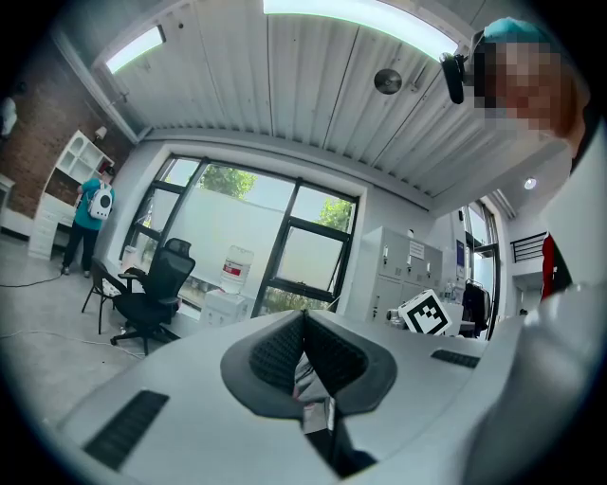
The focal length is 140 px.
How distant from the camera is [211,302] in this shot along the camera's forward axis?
1144mm

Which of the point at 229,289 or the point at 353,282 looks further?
the point at 353,282

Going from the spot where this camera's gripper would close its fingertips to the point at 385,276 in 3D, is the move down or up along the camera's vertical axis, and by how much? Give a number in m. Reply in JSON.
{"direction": "down", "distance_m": 0.281}

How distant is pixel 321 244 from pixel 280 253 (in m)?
0.632

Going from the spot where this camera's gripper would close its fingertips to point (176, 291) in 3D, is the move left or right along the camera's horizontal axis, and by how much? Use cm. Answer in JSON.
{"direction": "left", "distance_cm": 142.8}

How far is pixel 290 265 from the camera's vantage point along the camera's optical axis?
2045 millimetres

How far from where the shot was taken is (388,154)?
170.9 centimetres

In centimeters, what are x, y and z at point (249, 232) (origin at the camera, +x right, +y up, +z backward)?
(-82.9, 13.3, -209.1)

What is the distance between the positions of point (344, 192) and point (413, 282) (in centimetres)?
172.4

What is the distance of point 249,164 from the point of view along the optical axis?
2246 mm

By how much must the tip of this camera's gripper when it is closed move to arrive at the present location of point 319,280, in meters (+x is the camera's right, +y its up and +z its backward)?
(0.205, -0.529, -1.945)

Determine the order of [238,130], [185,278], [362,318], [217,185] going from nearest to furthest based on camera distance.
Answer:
[362,318] < [185,278] < [238,130] < [217,185]

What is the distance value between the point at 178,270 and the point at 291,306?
151.3 cm

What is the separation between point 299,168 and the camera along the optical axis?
6.757ft

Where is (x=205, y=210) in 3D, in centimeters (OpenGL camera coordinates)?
(-166.8, 51.5, -210.7)

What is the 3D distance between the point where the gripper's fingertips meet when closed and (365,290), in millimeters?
1419

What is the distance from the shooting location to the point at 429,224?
6.862 feet

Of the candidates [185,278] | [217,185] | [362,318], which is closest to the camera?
[362,318]

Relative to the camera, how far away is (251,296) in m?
1.890

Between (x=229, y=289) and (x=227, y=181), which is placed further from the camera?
(x=227, y=181)

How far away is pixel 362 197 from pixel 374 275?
1.383 meters

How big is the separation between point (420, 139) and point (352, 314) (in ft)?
7.517

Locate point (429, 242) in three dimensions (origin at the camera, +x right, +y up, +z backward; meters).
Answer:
(2.133, -0.028, -2.010)

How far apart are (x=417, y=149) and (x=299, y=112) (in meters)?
1.646

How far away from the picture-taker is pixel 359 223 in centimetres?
202.1

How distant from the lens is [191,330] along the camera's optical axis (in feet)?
4.247
